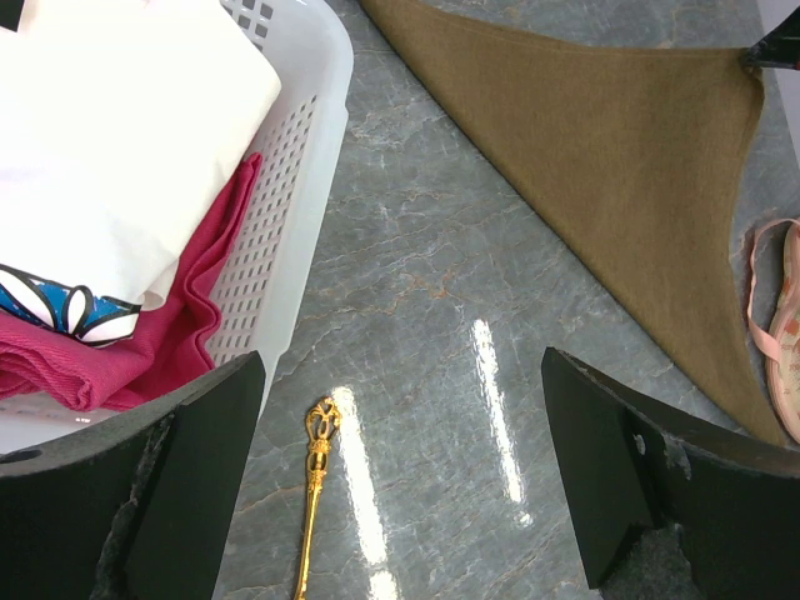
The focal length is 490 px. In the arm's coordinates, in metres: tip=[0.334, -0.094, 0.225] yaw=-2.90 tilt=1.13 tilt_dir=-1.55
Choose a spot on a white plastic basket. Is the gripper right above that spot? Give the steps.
White plastic basket: pixel (301, 36)
Spot straight below the gripper: (279, 385)
Offset right in the picture ≈ -0.014 m (as if seen from straight overhead; perspective puts the point's pixel right of the landing spot)
Offset up in the picture ≈ 0.197 m
Picture right, in the arm's axes = (cos(yaw), sin(yaw)) = (cos(-2.90), sin(-2.90)) = (-0.971, -0.239)
Picture up, in the arm's axes = (-sin(yaw), cos(yaw)) = (0.239, -0.971)
Move = offset right × picture right + offset up × picture up = -0.014 × (-0.971, -0.239) + 0.197 × (0.239, -0.971) = (0.061, -0.188) m
New position = tip + move = (0.334, -0.094) + (0.061, -0.188) = (0.395, -0.282) m
Distance to move = √(0.061² + (-0.188)²) = 0.198 m
Lined up (within 0.02 m)? 0.198 ≥ 0.02, so no
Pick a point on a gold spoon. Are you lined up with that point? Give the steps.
Gold spoon: pixel (323, 419)
Spot straight below the gripper: (279, 385)
Offset right in the picture ≈ 0.031 m
Offset up in the picture ≈ -0.024 m
Picture right, in the arm's axes = (cos(yaw), sin(yaw)) = (cos(-2.90), sin(-2.90)) = (-0.971, -0.239)
Picture up, in the arm's axes = (-sin(yaw), cos(yaw)) = (0.239, -0.971)
Move = offset right × picture right + offset up × picture up = 0.031 × (-0.971, -0.239) + (-0.024) × (0.239, -0.971) = (-0.036, 0.016) m
New position = tip + move = (0.334, -0.094) + (-0.036, 0.016) = (0.298, -0.078) m
Distance to move = √((-0.036)² + 0.016²) = 0.039 m
Lined up (within 0.02 m)? 0.039 ≥ 0.02, so no
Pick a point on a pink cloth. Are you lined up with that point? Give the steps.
Pink cloth: pixel (120, 375)
Spot straight below the gripper: (279, 385)
Offset right in the picture ≈ -0.089 m
Offset up in the picture ≈ 0.000 m
Picture right, in the arm's axes = (cos(yaw), sin(yaw)) = (cos(-2.90), sin(-2.90)) = (-0.971, -0.239)
Picture up, in the arm's axes = (-sin(yaw), cos(yaw)) = (0.239, -0.971)
Move = offset right × picture right + offset up × picture up = -0.089 × (-0.971, -0.239) + 0.000 × (0.239, -0.971) = (0.086, 0.021) m
New position = tip + move = (0.334, -0.094) + (0.086, 0.021) = (0.420, -0.073) m
Distance to move = √(0.086² + 0.021²) = 0.089 m
Lined up (within 0.02 m)? 0.089 ≥ 0.02, so no
